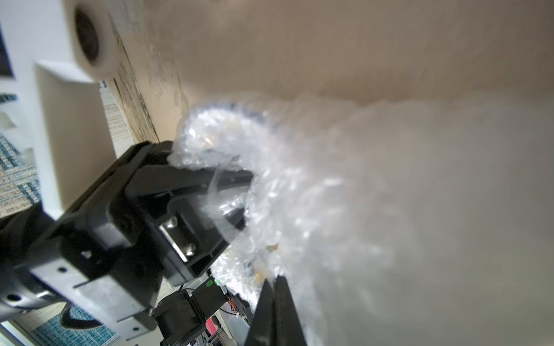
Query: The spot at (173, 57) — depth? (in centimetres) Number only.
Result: 20.7
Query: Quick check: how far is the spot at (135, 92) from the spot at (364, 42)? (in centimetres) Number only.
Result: 39.7
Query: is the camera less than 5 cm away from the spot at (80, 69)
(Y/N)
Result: N
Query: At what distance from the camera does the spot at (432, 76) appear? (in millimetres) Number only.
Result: 71
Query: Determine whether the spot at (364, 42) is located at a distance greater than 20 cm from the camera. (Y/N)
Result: N
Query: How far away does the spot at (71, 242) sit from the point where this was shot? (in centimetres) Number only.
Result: 7.8
